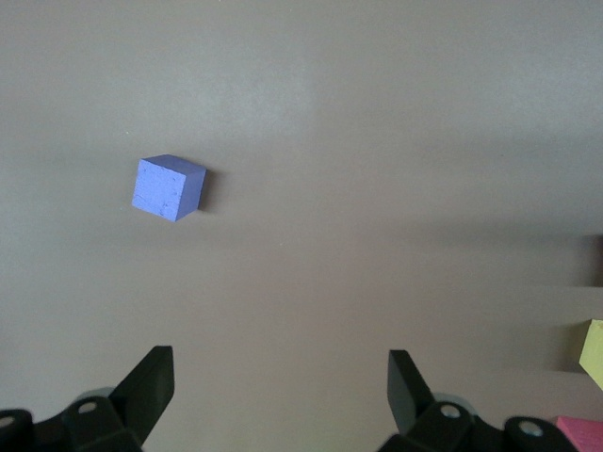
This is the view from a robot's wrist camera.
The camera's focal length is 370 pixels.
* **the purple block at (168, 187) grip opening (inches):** 3.0
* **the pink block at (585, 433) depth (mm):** 465
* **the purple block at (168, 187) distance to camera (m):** 0.429
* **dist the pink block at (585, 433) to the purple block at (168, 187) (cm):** 60.6
